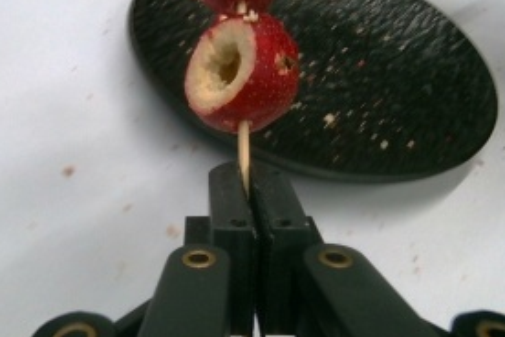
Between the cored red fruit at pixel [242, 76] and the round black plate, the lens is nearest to the cored red fruit.
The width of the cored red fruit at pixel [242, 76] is 0.026 m.
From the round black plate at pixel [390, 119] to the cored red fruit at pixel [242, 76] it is 0.152 m.
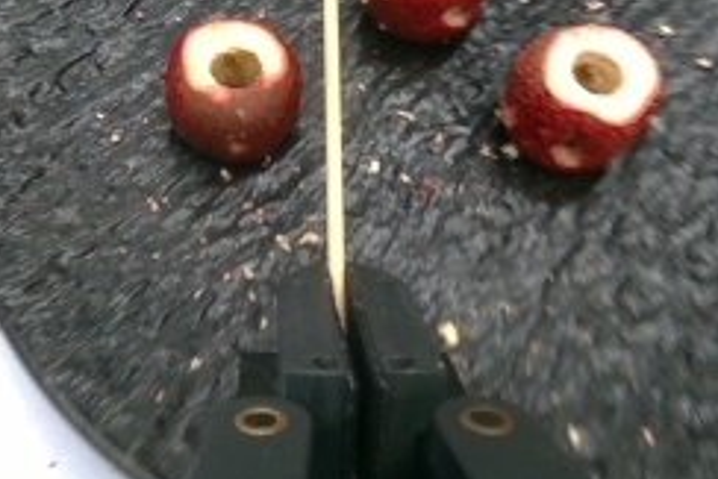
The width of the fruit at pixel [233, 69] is 0.028 m.
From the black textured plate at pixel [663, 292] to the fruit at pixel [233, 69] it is 0.101 m.
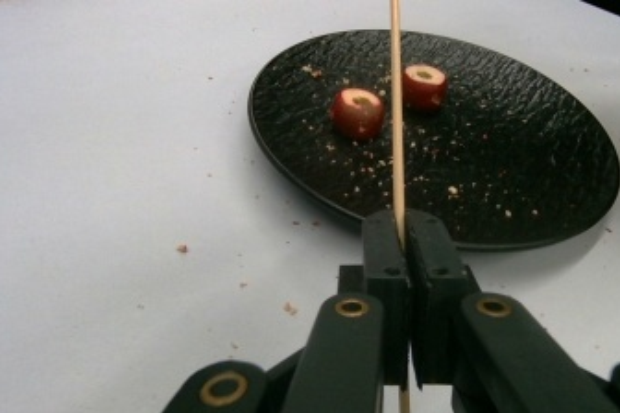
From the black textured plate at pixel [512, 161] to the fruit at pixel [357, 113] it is 0.093 m.
